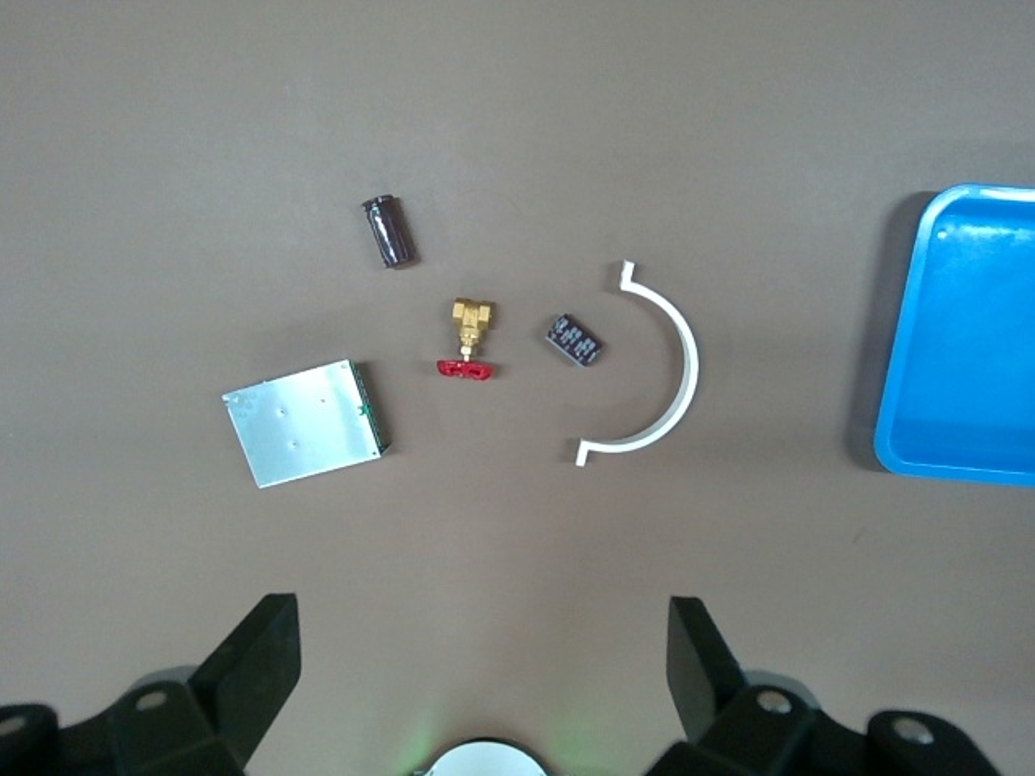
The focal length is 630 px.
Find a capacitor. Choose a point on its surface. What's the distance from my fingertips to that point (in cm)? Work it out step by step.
Where the fingertips would meet: at (483, 631), depth ~ 16.4 cm
Capacitor: at (388, 231), depth ~ 56.5 cm
Ahead = object depth - fingertip depth = 56.5 - 16.4 = 40.1 cm
Right of the fingertips ~ -11.0 cm
Down from the fingertips ~ -20.9 cm
Straight-line distance = sqrt(ahead**2 + right**2 + down**2) = sqrt(40.1**2 + (-11.0)**2 + (-20.9)**2) = 46.5 cm
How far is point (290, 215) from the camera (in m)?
0.587
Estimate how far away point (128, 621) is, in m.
0.690
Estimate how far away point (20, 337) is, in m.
0.622
